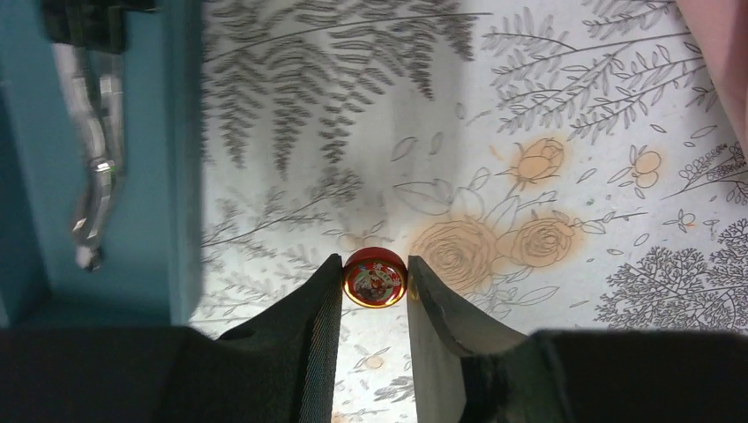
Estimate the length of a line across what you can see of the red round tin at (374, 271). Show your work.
Real span ≈ 2.5 cm
Edge pixels: (374, 247), (374, 307)
Span in pixels = 307 - 247 = 60 px
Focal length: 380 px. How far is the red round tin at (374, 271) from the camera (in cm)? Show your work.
Distance = focal length · real span / span in pixels = 380 · 2.5 / 60 = 15.8 cm
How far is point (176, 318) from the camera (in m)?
0.16
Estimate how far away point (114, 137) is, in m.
0.15
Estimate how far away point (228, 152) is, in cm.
15.4
